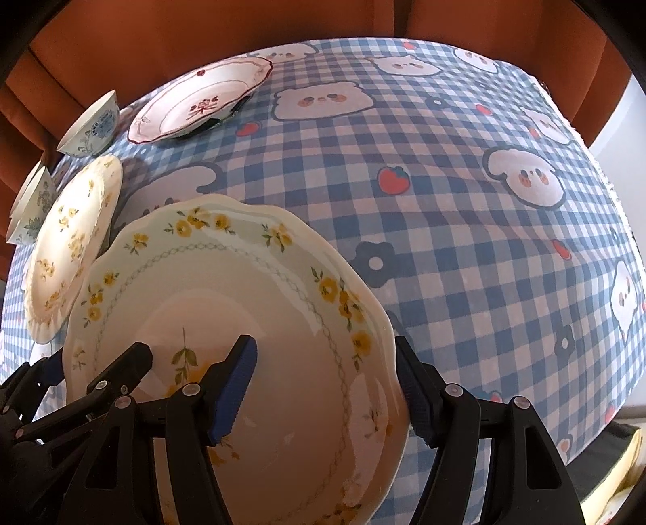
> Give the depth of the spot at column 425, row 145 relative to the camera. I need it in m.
0.170 meters
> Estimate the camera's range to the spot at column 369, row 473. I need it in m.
0.072 meters
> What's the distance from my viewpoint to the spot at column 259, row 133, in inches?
7.4 inches
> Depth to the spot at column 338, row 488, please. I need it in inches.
3.0 inches
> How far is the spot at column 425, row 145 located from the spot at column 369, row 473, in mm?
218 millimeters
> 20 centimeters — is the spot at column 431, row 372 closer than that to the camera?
Yes
